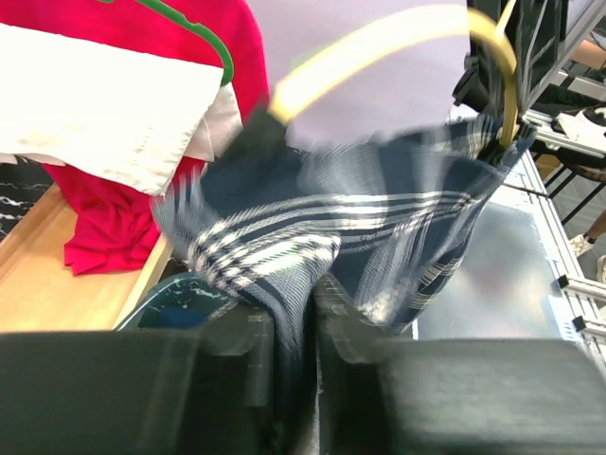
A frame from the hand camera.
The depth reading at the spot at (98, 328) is 57.2 cm.
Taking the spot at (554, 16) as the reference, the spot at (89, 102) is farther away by 14.6 cm.
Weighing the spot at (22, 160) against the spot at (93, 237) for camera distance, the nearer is the spot at (93, 237).
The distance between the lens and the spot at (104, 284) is 61.7 cm.
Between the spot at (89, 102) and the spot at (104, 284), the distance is 31.5 cm.
